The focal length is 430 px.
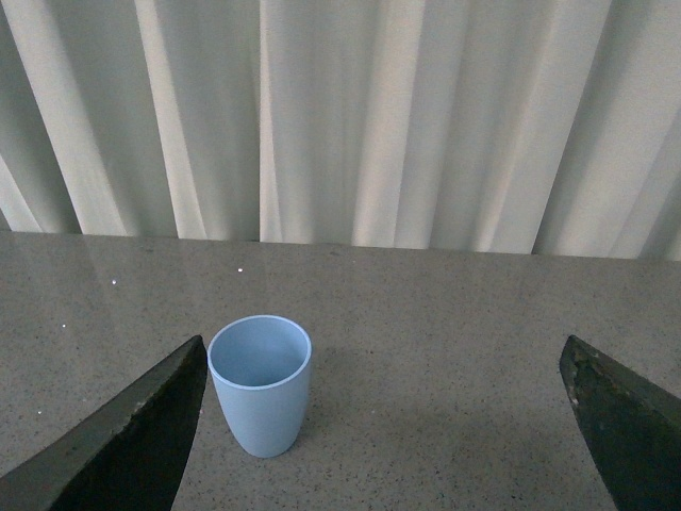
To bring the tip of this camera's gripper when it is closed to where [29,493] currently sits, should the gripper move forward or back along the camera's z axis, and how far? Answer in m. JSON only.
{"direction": "back", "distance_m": 0.045}

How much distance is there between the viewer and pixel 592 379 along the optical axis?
8.8cm

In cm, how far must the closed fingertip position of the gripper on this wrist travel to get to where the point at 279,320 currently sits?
27.0

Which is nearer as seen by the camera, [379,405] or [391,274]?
[379,405]

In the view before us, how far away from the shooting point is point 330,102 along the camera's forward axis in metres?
0.58

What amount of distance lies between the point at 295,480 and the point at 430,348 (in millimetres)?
215

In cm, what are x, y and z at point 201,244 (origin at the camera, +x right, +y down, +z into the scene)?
(-22.2, -2.8, 68.1)

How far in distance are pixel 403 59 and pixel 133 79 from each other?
14.02 inches

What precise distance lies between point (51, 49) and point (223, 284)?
0.35m

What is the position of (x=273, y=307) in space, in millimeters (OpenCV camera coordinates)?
(-85, 58, 549)

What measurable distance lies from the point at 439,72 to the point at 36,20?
485mm

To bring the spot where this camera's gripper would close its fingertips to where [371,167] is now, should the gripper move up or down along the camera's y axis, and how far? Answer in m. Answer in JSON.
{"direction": "up", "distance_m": 0.156}

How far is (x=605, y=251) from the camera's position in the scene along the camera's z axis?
0.68 m

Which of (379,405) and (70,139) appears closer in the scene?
(379,405)

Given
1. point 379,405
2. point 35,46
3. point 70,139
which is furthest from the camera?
point 70,139

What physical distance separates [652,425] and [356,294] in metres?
0.51

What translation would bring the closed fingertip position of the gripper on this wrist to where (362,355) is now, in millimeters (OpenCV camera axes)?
(16, 83, 377)

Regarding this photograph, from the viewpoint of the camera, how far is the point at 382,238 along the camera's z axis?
68.3 cm

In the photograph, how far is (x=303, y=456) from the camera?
0.37 m

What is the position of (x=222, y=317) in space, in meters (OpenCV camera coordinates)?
(-0.145, 0.069, 0.526)

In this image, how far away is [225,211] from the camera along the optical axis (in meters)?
0.67

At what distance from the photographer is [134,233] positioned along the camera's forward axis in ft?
2.27

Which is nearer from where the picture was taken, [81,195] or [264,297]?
[264,297]

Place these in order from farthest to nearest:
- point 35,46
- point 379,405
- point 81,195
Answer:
point 81,195 > point 35,46 > point 379,405

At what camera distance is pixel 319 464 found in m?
0.36

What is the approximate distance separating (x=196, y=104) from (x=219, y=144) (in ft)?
0.21

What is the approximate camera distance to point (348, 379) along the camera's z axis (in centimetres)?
44.7
